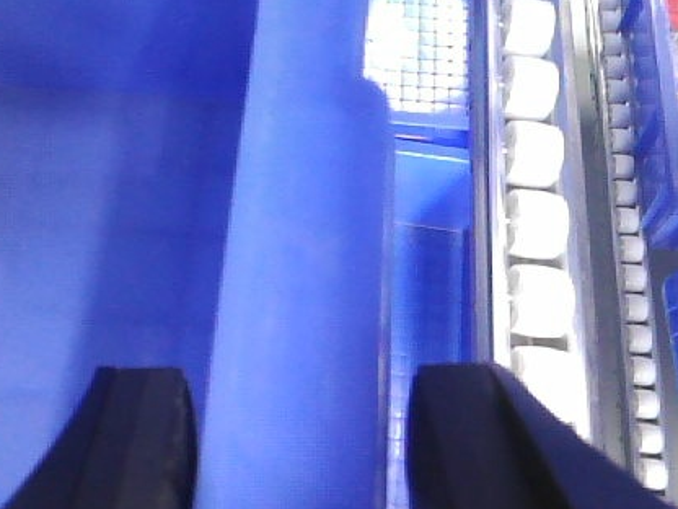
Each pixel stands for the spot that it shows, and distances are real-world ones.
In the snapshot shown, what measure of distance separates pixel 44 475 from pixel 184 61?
9.08 inches

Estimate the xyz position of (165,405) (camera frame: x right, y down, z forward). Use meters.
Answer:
(-0.022, 0.019, 0.104)

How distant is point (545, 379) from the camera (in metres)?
0.359

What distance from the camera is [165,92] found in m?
0.317

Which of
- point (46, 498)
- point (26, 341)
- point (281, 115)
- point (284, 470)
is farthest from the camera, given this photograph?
point (26, 341)

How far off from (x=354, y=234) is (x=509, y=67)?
285 millimetres

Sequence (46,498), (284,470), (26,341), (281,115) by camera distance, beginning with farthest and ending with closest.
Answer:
(26,341), (281,115), (284,470), (46,498)

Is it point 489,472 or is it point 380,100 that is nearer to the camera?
point 489,472

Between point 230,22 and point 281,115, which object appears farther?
point 230,22

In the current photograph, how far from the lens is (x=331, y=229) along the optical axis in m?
0.143

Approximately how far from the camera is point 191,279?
29.3 cm

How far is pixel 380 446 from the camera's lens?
5.04 inches

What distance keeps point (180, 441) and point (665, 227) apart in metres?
0.984

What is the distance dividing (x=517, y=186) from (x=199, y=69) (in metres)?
0.164

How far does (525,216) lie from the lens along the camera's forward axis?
1.214ft

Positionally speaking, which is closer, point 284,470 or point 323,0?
point 284,470

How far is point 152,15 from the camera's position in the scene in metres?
0.273

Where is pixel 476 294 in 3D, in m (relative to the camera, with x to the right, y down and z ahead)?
(0.065, 0.019, 0.392)

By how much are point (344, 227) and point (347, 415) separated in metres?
0.033

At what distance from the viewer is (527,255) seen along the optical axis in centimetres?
36.9

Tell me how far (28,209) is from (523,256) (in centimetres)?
21.2

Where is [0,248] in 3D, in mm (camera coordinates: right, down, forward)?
(-124, -2, 291)

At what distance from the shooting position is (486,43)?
0.415 metres
